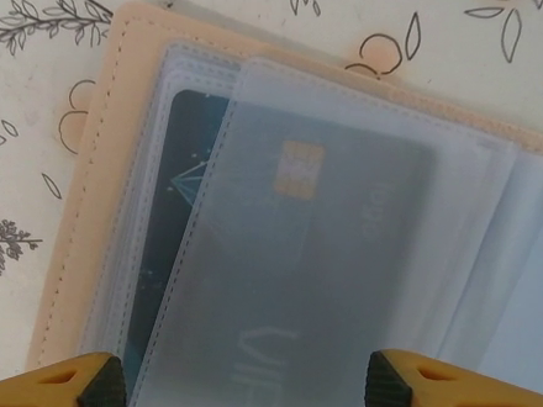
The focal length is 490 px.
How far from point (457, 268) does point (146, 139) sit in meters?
0.072

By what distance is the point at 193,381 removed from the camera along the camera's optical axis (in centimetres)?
10.9

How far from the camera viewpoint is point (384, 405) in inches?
3.38

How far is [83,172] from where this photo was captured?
0.105 meters

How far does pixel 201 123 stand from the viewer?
3.96 inches

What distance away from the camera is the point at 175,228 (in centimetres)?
10.3

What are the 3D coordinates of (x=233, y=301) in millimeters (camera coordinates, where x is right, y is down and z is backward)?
(-8, 21, -106)

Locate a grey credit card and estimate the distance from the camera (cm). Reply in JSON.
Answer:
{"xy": [304, 262], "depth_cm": 10.5}

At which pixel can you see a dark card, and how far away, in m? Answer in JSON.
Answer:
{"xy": [162, 212], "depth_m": 0.102}

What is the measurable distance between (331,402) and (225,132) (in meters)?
0.065

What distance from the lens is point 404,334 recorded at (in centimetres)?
10.9

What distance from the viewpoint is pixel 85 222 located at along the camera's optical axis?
0.105 meters

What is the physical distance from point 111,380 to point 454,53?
95 mm

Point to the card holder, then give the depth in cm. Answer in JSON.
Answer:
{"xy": [94, 200], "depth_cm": 10.4}

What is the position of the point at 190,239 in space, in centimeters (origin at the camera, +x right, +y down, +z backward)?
(-1.7, 0.8, -10.3)

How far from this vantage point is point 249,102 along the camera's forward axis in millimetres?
101

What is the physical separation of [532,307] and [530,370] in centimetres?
1.5
